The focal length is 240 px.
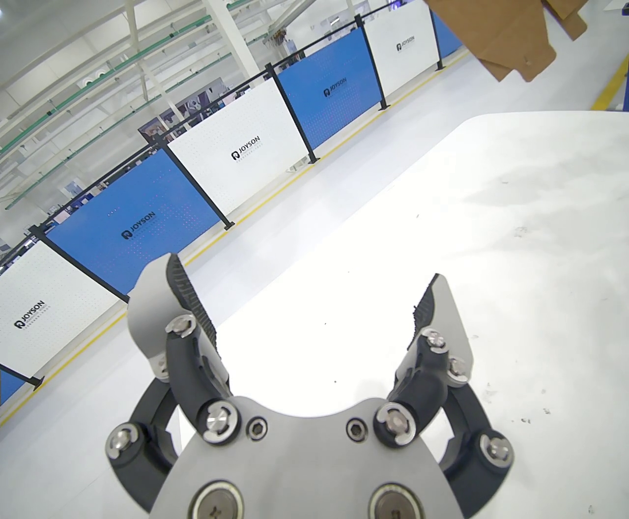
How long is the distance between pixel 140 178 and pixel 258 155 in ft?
3.99

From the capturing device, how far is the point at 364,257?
0.44 meters

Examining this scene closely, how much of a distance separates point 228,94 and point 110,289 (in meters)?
2.38

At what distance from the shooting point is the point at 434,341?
86mm

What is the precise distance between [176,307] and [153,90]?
4.99 metres

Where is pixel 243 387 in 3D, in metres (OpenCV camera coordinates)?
(-0.097, 0.192, 0.363)

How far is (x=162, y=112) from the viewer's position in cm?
364.5

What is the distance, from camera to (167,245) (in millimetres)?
2511

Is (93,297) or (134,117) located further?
(134,117)

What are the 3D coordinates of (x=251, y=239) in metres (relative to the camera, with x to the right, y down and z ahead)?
(-0.516, -0.246, 2.254)

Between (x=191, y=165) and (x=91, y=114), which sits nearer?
(x=191, y=165)

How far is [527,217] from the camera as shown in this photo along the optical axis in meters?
0.34

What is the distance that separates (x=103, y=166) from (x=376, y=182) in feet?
13.86

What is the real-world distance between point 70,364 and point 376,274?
10.628 feet

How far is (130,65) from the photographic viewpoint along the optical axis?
3251 mm

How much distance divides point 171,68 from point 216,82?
70.4 centimetres

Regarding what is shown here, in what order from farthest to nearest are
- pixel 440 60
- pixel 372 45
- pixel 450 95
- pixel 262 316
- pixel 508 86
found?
pixel 440 60 > pixel 372 45 > pixel 450 95 > pixel 508 86 > pixel 262 316

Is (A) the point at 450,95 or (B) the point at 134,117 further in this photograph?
(B) the point at 134,117

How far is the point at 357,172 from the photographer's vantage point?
224.1 centimetres

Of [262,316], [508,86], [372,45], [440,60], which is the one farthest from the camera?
[440,60]

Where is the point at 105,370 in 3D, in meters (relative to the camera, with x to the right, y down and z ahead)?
(-1.642, 0.866, 1.827)

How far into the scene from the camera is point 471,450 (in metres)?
0.06

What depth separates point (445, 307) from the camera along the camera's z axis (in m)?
0.10
